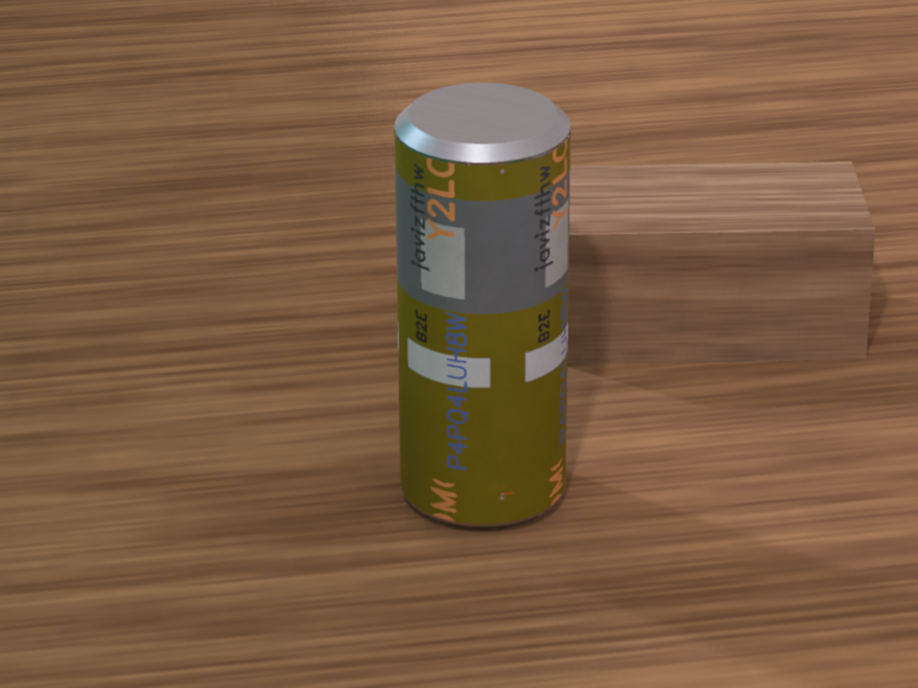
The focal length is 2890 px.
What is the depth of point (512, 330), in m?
0.875
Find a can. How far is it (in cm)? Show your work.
Pixel: (482, 303)
Endpoints: (482, 83), (482, 529)
Size in pixels = 529 - 83 = 446 px
Real size ≈ 14.0 cm
Depth = focal length · real size / size in pixels = 2890 · 14.0 / 446 = 90.7 cm
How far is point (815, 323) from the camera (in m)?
1.002
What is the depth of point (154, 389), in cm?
99.3
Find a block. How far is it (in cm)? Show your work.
Pixel: (718, 263)
Endpoints: (718, 163), (722, 361)
Size in pixels = √((722 - 718)² + (361 - 163)²) = 198 px
Real size ≈ 7.3 cm
Depth = focal length · real size / size in pixels = 2890 · 7.3 / 198 = 106.6 cm
